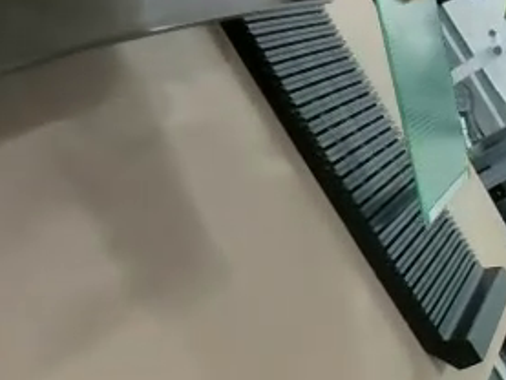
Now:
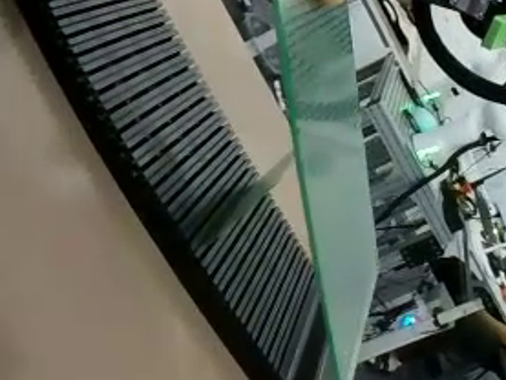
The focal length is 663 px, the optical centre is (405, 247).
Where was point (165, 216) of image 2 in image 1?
[349, 199]
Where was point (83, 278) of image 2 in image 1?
[284, 237]
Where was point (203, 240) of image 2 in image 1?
[380, 221]
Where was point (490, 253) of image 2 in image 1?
out of view
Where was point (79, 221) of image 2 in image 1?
[282, 197]
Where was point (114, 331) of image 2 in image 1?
[306, 278]
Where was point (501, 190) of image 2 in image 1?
out of view
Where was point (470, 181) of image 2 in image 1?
out of view
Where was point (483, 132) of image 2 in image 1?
out of view
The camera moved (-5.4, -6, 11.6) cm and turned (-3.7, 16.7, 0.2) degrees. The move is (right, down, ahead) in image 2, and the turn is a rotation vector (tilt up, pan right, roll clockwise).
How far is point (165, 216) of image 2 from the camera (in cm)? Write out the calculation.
In image 1: (349, 199)
Lens distortion: too large to triangulate
Depth ≈ 46.1 cm
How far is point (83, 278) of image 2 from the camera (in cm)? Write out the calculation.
In image 1: (284, 237)
Lens distortion: too large to triangulate
Depth ≈ 37.6 cm
